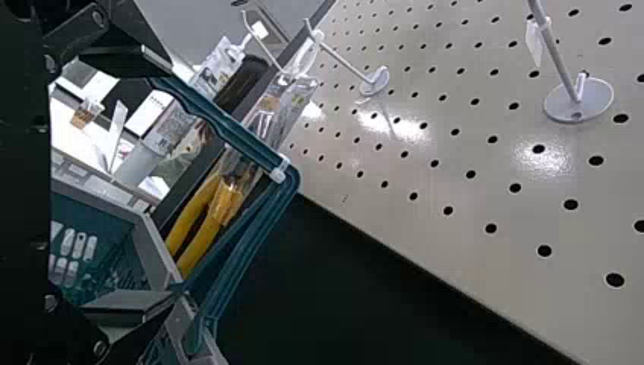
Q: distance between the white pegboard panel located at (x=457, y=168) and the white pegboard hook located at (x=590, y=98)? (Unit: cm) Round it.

8 centimeters

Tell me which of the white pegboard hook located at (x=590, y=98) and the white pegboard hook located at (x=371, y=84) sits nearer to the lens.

The white pegboard hook located at (x=590, y=98)

